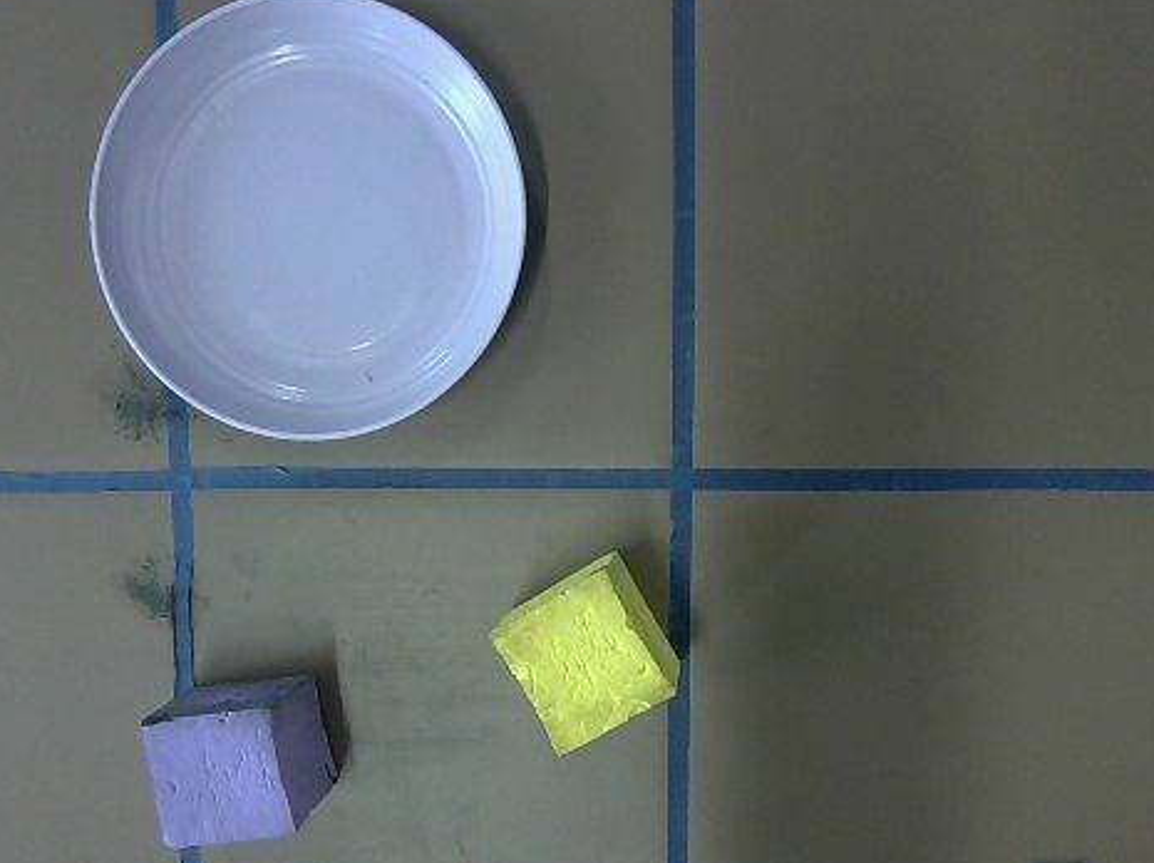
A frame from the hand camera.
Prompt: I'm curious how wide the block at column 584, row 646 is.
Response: 2.6 inches

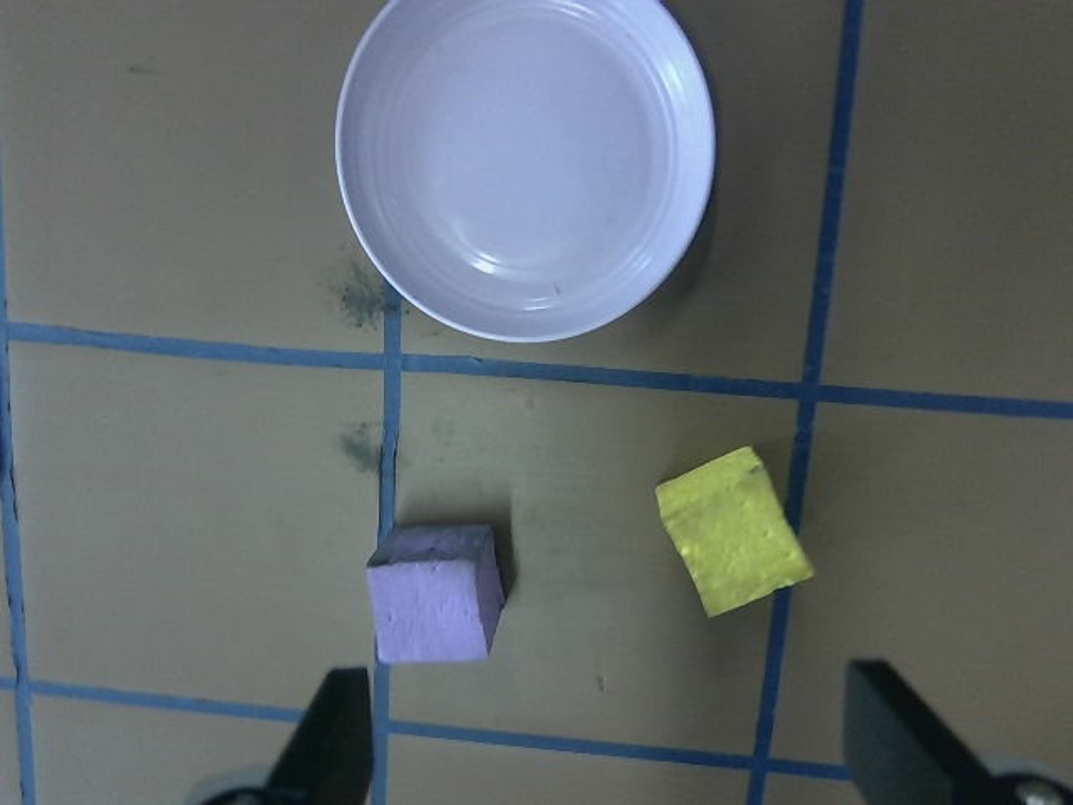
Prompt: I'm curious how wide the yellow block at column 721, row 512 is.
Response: 2.3 inches

